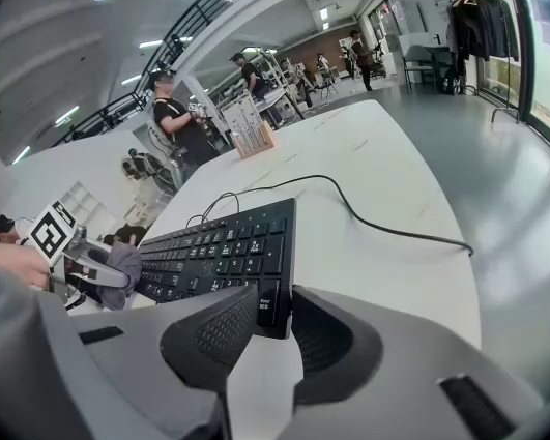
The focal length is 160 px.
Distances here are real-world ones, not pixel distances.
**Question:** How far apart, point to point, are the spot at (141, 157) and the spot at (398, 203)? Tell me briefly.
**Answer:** About 374.3 cm apart.

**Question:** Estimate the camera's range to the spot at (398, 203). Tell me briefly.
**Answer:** The depth is 12.3 cm.

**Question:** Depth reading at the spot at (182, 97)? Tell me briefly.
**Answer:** Maybe 332.6 cm.

